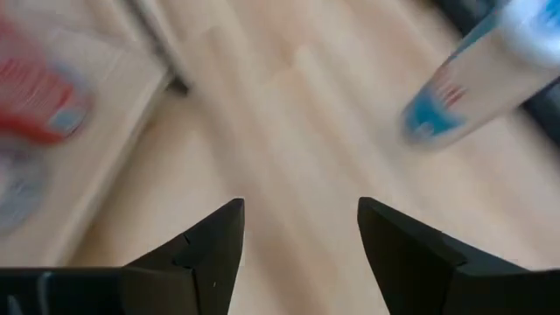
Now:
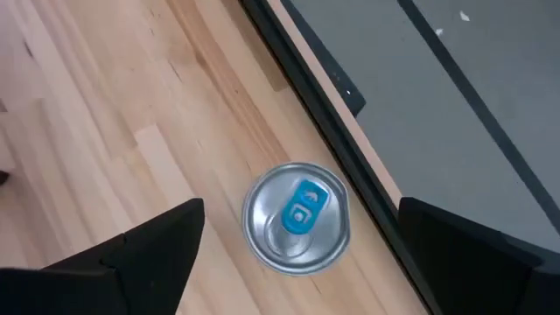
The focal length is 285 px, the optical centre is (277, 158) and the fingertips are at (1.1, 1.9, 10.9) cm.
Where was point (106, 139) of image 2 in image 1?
[267, 58]
